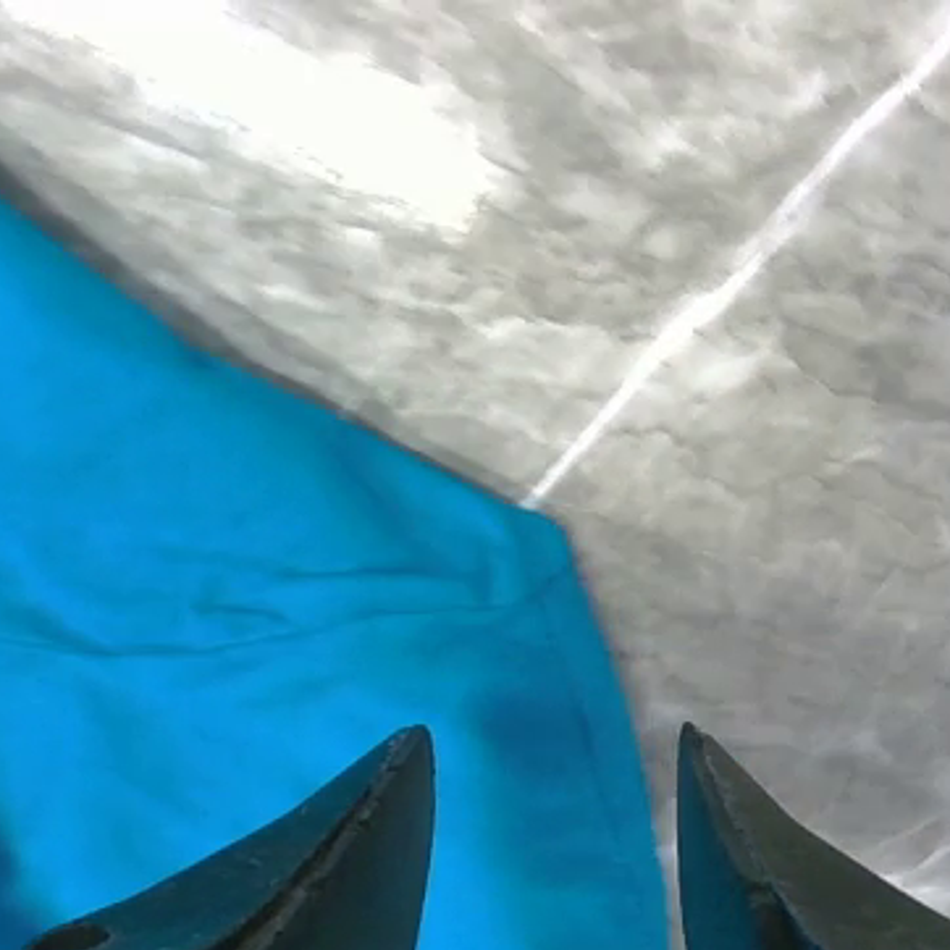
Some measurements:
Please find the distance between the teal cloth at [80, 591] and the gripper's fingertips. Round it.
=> About 4 inches straight-line.
